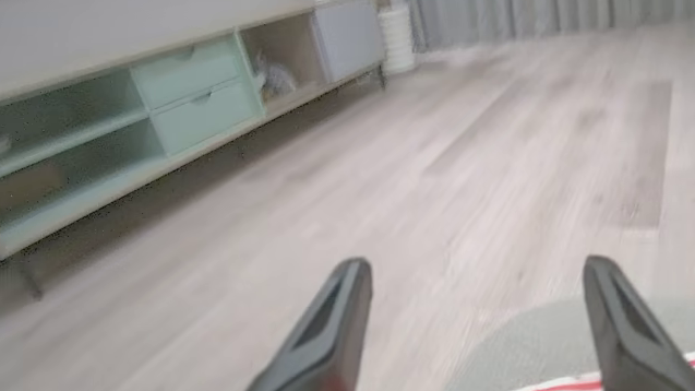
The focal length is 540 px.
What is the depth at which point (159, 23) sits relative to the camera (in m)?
2.331

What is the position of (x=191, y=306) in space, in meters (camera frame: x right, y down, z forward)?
(-0.352, 0.260, 1.336)

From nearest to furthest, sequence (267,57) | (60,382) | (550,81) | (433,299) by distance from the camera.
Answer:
1. (433,299)
2. (60,382)
3. (550,81)
4. (267,57)

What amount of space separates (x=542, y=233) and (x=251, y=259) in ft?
2.491

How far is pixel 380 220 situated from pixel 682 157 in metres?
0.844

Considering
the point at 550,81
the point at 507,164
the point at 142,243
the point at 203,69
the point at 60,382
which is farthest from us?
the point at 550,81

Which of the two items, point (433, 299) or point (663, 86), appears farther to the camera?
point (663, 86)

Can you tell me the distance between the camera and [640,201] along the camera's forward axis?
3.793 ft

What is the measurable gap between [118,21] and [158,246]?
3.102ft

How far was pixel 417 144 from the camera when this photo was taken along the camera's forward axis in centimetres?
197.9

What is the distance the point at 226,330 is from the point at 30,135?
3.554ft

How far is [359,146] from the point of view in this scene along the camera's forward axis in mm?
2130

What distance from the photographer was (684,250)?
937 millimetres

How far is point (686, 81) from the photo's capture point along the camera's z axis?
72.87 inches

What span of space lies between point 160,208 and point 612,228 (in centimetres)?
156.3

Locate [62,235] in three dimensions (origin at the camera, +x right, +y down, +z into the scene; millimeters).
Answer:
(-957, 144, 2079)

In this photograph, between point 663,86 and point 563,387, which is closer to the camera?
point 563,387

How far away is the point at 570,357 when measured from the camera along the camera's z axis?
29.7cm

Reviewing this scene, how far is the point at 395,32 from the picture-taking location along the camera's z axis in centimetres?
315.8

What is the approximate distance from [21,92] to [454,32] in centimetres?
280.3

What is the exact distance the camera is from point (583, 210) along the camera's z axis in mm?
1200

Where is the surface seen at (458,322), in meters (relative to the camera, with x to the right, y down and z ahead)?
(0.205, 0.237, 0.967)

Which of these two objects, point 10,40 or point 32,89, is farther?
point 10,40
